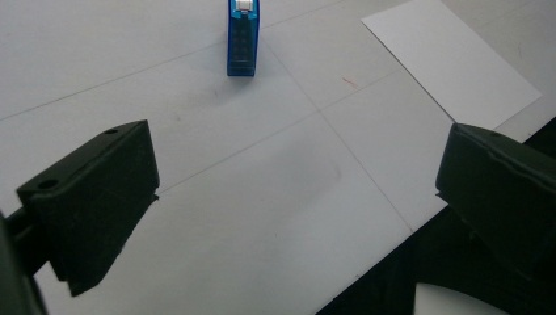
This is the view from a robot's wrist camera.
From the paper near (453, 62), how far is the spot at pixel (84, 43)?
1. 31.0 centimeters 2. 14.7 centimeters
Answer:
1.
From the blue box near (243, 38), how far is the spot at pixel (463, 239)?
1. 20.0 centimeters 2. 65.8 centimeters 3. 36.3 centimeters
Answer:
1.
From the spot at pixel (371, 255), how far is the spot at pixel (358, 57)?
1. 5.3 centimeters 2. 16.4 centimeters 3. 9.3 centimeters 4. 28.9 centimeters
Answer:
2.
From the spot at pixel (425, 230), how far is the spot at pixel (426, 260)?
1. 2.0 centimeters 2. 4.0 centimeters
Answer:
1.
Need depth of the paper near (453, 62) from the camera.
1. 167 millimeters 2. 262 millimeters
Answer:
2.
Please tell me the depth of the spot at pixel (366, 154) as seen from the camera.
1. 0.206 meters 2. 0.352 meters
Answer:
1.
